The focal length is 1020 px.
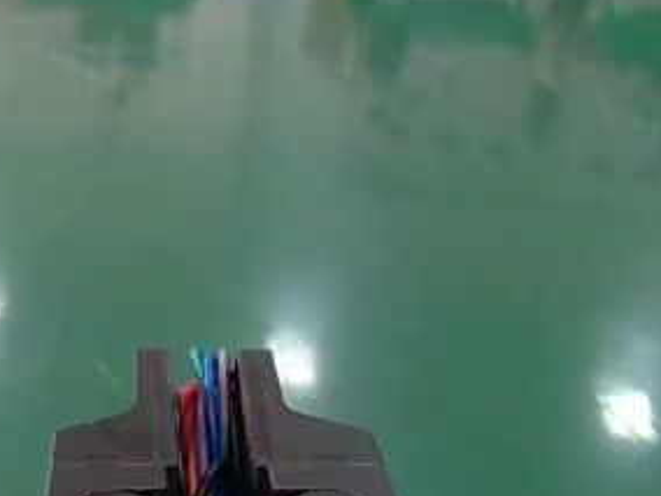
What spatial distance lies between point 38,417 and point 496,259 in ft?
4.260

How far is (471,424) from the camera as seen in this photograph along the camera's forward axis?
2140 mm

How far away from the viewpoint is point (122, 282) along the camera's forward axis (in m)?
2.431

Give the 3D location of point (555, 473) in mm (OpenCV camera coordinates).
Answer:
(426, 442, 2042)

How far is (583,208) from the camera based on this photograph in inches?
120.48

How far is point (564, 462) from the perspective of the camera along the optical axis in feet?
6.804

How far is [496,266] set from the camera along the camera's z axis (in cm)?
270.6

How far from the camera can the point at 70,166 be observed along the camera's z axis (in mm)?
2923

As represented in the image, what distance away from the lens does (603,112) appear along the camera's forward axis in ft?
12.231

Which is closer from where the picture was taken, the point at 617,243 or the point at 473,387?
the point at 473,387

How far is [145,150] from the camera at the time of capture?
121.18 inches

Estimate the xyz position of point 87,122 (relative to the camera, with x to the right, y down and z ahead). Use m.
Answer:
(-0.777, -0.400, 3.212)

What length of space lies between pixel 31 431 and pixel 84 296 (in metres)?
0.501

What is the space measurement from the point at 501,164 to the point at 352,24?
1.285 m

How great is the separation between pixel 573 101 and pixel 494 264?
1265mm

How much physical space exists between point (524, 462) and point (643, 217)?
3.935 feet

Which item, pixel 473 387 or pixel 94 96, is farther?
pixel 94 96

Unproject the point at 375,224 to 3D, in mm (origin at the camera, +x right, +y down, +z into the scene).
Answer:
(108, -56, 2831)

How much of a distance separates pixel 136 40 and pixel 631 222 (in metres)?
1.911

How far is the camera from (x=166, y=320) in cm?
231.3
